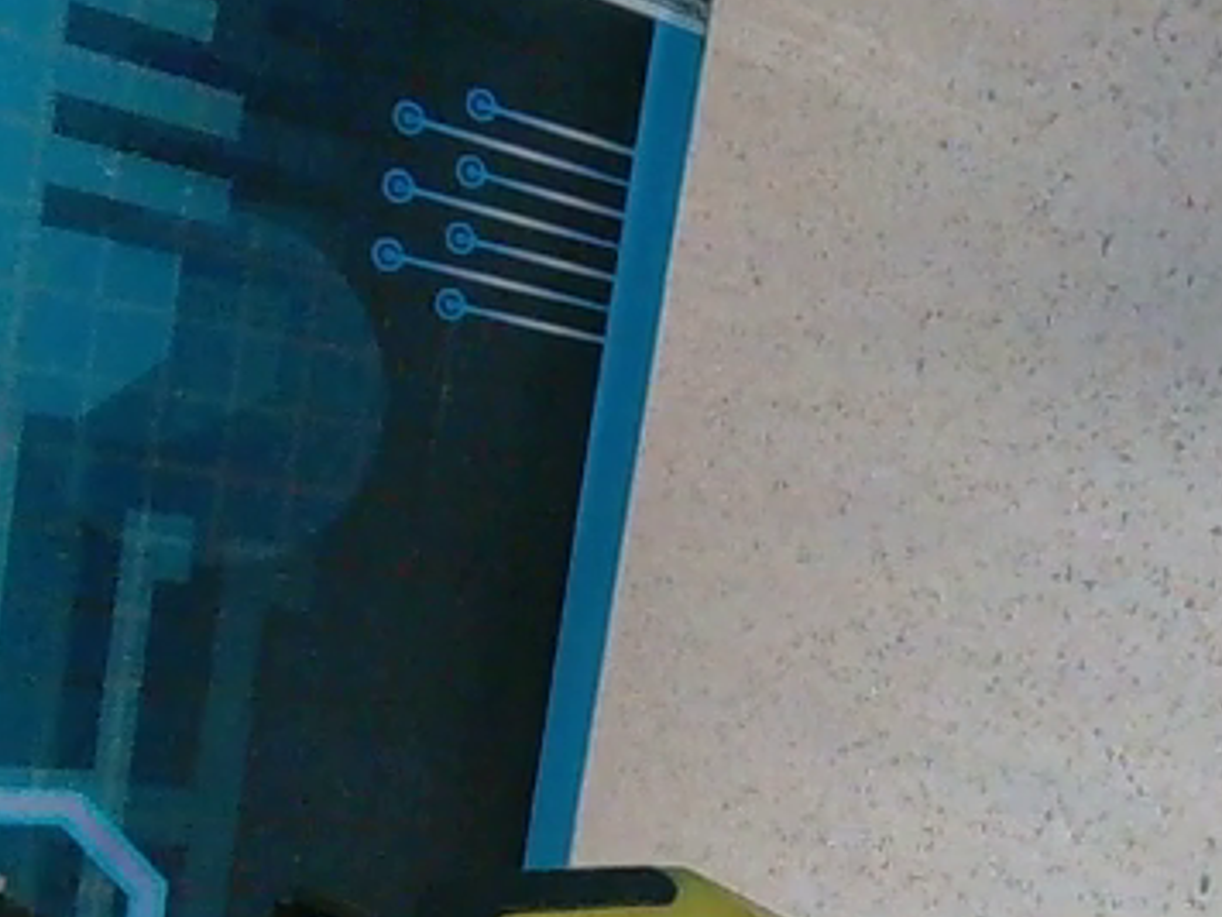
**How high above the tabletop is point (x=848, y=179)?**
0.000 m

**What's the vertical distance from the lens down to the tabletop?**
0.348 m

